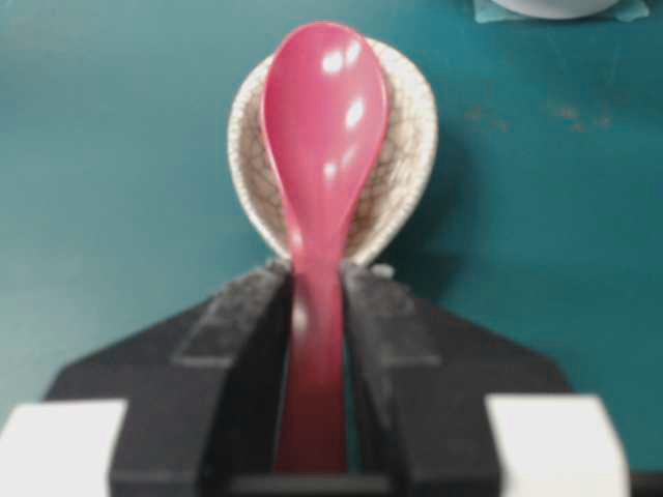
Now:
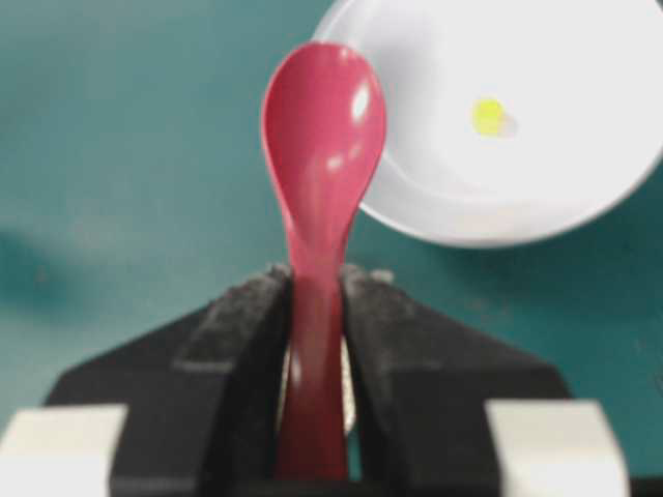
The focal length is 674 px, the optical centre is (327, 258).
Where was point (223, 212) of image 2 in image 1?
[225, 15]
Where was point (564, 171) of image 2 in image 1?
out of view
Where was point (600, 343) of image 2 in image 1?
out of view
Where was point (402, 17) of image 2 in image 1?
out of view
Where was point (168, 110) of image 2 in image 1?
out of view
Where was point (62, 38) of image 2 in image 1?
out of view
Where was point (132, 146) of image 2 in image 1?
out of view
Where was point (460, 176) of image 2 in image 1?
out of view
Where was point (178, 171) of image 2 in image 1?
out of view
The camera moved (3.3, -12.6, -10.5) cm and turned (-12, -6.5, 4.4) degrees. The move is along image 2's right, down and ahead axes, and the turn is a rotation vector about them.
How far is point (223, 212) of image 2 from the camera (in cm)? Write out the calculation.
In image 1: (225, 15)
Lens distortion: small
Corrected for the turn = (225, 15) rotated by (12, 6.5, -4.4) degrees = (270, -149)
Parallax in y = -149 - 212 = -361 px
Pixels from centre = -149 - 258 = -407 px
Depth = (focal length · move down - pixels from centre · move ahead) / parallax = (674 · (-12.6) - (-407) · (-10.5)) / (-361) = (-8492.4 - 4273.5) / (-361) = -12765.9 / (-361) = 35.4 cm
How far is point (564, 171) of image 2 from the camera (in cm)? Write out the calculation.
In image 1: out of view, so can't triangulate
Depth by eye ≈ 29.8 cm
